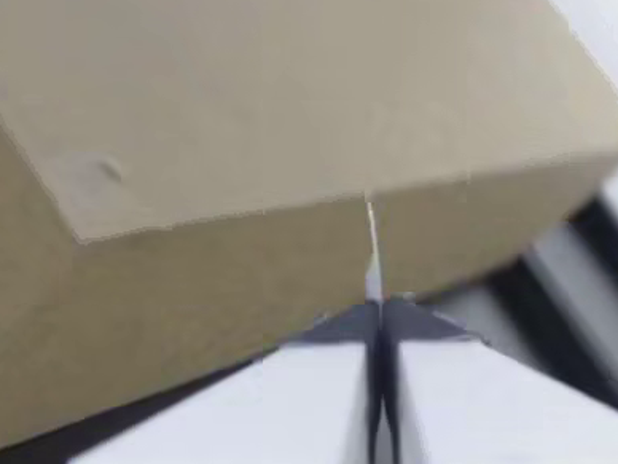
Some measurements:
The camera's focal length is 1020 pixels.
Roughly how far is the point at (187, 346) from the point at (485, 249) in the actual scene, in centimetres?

Around 21.5cm

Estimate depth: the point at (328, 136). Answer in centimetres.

Around 31.0cm

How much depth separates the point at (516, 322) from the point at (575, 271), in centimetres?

Around 9.5cm

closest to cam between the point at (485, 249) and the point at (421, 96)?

The point at (421, 96)

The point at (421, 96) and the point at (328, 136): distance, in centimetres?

Around 7.3cm

